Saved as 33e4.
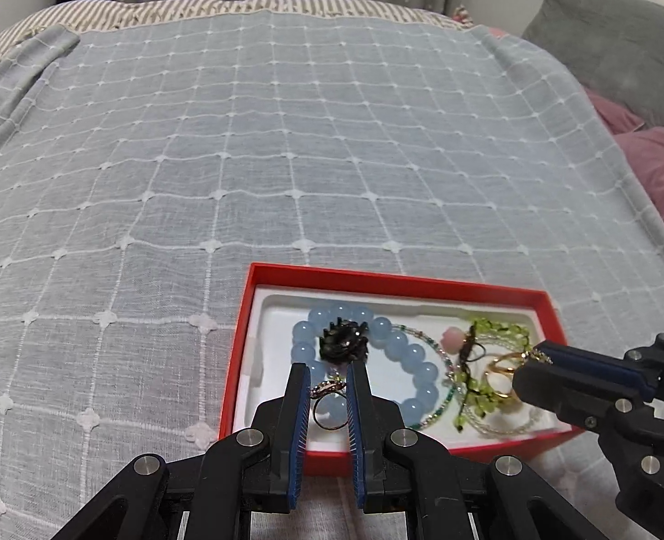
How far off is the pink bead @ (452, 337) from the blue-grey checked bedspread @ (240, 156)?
Approx. 0.285 metres.
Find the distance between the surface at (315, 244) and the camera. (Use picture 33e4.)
Approx. 0.256 metres.
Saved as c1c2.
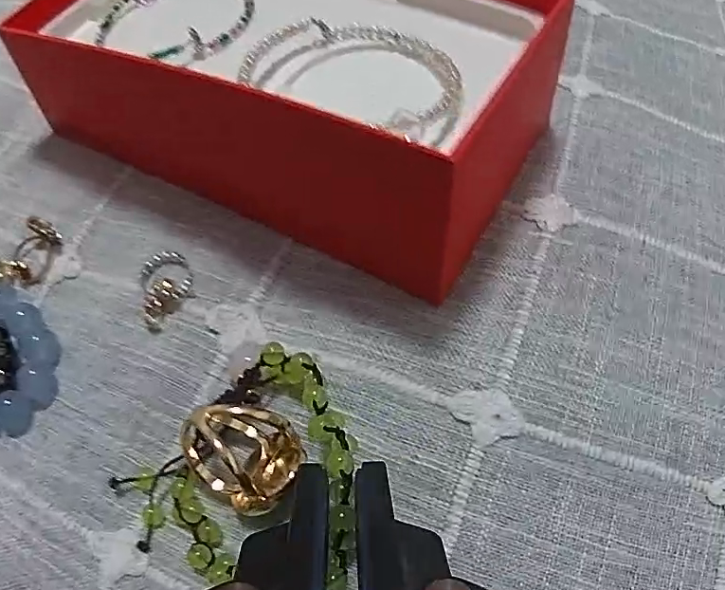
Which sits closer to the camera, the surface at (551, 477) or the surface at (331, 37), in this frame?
The surface at (551, 477).
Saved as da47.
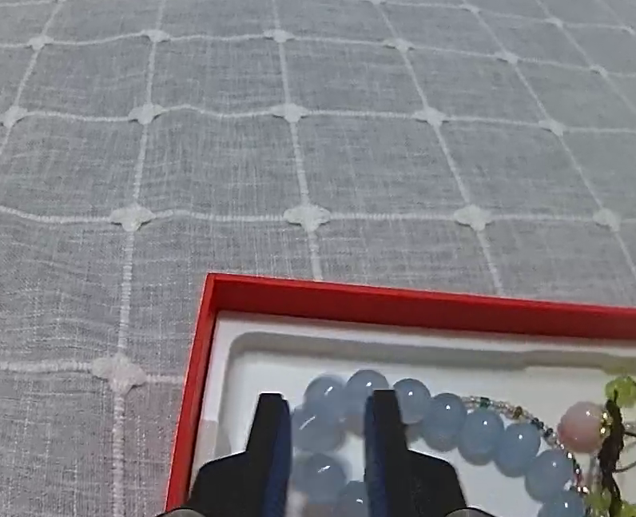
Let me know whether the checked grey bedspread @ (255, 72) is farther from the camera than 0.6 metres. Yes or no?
No.
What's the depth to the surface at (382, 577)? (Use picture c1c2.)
Approx. 0.077 metres.
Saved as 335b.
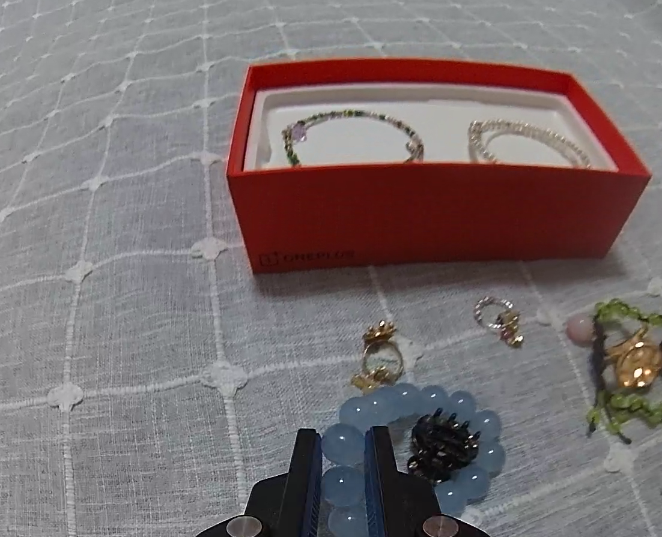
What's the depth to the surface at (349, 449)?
Approx. 0.131 metres.
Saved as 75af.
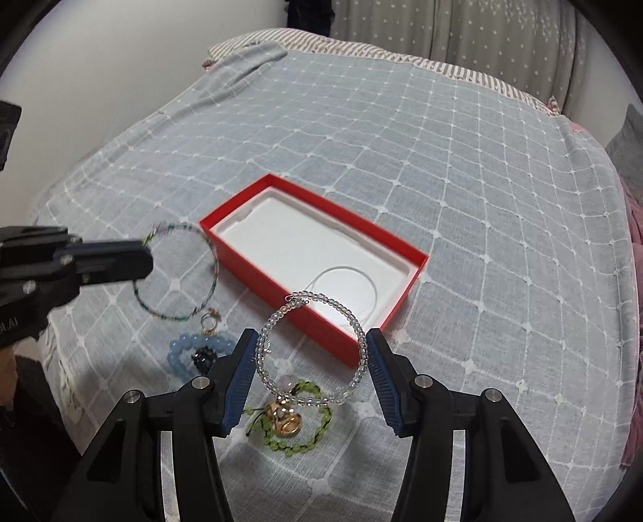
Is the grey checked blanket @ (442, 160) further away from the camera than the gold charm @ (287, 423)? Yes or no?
Yes.
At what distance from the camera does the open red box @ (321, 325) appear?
Approx. 0.158 metres.
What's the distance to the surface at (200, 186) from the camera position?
Approx. 0.326 metres.
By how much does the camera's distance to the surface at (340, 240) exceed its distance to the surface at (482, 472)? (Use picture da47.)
Approx. 0.089 metres.
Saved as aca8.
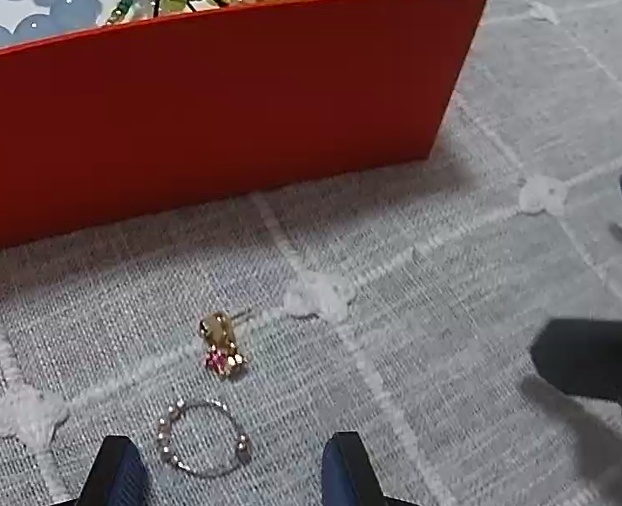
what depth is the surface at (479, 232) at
Approx. 0.155 metres.
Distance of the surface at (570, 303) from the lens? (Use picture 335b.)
Approx. 0.180 metres.
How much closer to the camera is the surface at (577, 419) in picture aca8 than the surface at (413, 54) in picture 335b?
0.205 metres.
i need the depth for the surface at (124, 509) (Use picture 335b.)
Approx. 0.129 metres.
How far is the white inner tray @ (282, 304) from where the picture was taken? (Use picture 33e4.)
Approx. 0.168 metres.
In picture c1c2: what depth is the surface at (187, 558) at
Approx. 0.122 metres.
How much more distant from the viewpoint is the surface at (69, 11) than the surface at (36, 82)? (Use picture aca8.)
Approx. 0.025 metres.
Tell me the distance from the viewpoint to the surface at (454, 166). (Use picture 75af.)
Approx. 0.372 metres.
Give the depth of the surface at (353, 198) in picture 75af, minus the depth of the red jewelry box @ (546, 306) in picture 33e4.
0.125 metres.
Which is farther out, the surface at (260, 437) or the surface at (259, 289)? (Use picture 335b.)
The surface at (259, 289).
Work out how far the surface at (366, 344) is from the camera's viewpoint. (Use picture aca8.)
Approx. 0.135 metres.
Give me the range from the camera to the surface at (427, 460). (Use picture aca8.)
Approx. 0.121 metres.
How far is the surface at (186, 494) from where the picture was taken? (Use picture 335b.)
Approx. 0.133 metres.
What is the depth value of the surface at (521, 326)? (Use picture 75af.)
Approx. 0.189 metres.
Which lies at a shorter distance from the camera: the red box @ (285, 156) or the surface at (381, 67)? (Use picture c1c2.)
The red box @ (285, 156).
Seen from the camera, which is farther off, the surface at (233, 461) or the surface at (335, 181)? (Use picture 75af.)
The surface at (335, 181).
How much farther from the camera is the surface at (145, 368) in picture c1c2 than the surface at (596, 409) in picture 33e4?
0.071 metres.
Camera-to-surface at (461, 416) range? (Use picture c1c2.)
Approx. 0.140 metres.
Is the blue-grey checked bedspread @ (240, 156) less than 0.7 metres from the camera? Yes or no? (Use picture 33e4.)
Yes.
